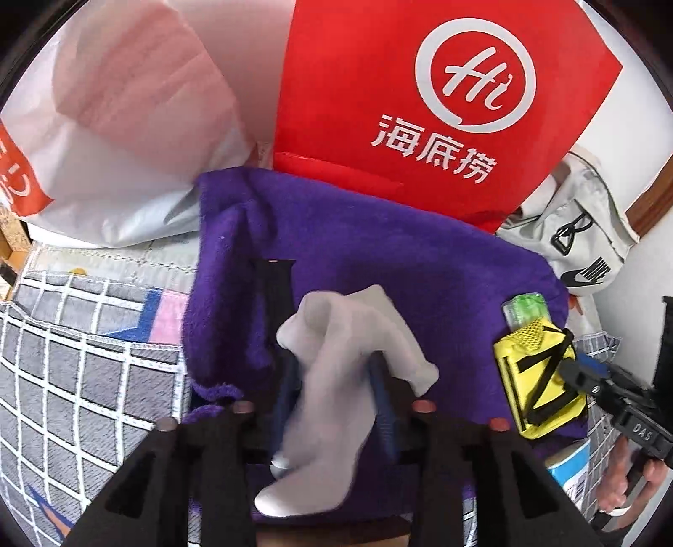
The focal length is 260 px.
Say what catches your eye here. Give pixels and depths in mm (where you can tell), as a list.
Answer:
- pale grey sock (337, 379): 108 mm
- purple towel (379, 253): 201 mm
- white plastic bag (125, 126)
- checked bedspread (83, 358)
- red bag (421, 105): 122 mm

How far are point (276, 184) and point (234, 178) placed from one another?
0.105ft

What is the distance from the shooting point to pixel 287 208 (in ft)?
0.581

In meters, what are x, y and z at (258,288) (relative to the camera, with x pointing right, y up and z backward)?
(-0.047, 0.003, -0.163)

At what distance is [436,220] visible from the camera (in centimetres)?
19.8

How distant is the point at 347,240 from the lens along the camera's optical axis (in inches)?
7.67

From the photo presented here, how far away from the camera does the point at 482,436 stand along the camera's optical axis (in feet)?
0.213

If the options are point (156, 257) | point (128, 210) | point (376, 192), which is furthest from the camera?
point (376, 192)

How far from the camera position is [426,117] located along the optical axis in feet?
0.424

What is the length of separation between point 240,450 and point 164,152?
0.471 ft

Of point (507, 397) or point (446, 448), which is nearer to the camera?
point (446, 448)

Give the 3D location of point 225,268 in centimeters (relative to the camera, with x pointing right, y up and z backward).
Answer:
(-6.0, 1.4, -13.7)

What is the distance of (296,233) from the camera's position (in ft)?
0.609

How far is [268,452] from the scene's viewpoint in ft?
0.218

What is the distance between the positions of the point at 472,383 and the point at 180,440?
0.641ft

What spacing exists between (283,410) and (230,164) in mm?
160

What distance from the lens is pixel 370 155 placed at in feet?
0.534

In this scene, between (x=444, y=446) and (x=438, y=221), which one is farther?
(x=438, y=221)
